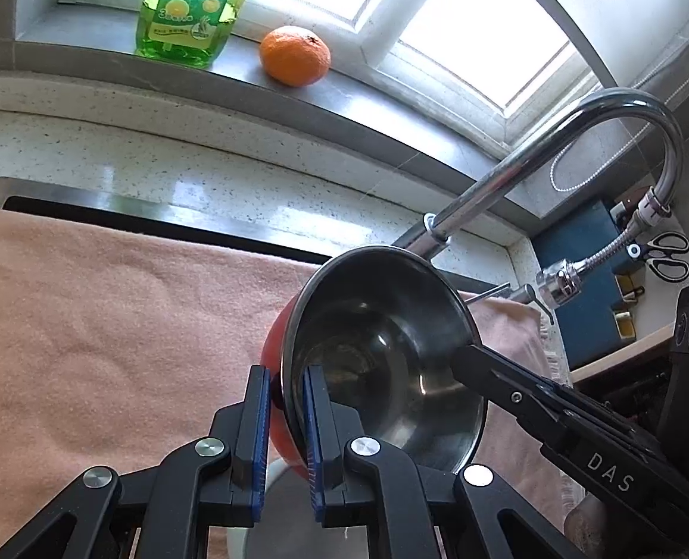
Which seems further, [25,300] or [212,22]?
[212,22]

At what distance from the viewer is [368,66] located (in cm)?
43.7

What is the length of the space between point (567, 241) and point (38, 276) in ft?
2.389

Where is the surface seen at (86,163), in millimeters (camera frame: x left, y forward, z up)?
(241, 273, 114)

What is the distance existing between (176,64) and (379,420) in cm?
34.7

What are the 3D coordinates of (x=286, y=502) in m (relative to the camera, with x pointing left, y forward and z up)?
(0.025, 0.159, -0.112)

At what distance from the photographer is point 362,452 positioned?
0.077 metres

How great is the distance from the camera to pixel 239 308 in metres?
0.263

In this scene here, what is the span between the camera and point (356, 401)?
6.88 inches

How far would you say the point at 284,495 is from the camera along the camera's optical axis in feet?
0.519

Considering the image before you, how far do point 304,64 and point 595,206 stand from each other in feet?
1.771

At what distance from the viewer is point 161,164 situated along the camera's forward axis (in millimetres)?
321

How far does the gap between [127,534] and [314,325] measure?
0.123 meters

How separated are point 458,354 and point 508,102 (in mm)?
606

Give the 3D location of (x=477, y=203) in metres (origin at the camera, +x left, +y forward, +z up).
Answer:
(-0.113, 0.289, 0.063)

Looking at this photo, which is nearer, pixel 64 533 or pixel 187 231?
pixel 64 533

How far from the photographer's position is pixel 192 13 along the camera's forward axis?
0.236 meters

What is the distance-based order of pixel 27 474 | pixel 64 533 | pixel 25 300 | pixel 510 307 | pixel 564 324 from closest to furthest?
pixel 64 533 → pixel 27 474 → pixel 25 300 → pixel 510 307 → pixel 564 324

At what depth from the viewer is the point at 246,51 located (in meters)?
0.348

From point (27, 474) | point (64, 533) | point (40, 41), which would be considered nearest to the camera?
point (64, 533)

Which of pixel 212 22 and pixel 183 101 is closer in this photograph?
pixel 212 22

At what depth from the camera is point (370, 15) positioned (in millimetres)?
375

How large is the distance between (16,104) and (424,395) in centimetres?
45.6
